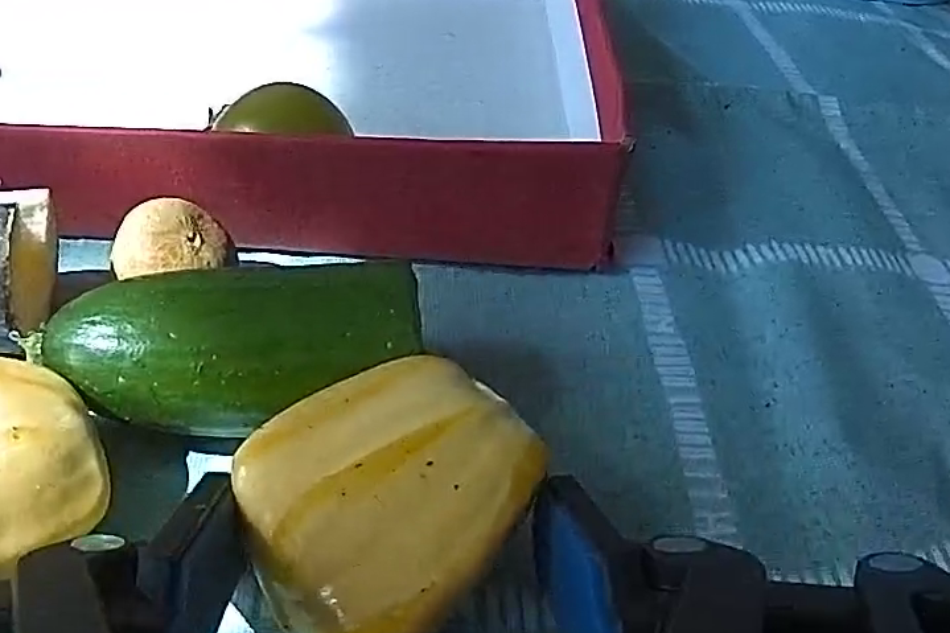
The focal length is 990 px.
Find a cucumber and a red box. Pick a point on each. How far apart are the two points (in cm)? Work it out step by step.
Cucumber: pixel (182, 350), depth ≈ 17.3 cm
Red box: pixel (109, 4), depth ≈ 35.9 cm
Gap in the image plane ≈ 13.4 cm
Depth gap = 35.9 - 17.3 = 18.6 cm
Total distance = sqrt(gap in the image plane^2 + depth gap^2) = sqrt(13.4^2 + 18.6^2) = 22.9 cm
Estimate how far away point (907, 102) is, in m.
0.343
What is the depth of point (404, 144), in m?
0.218
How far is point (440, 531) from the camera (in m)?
0.125
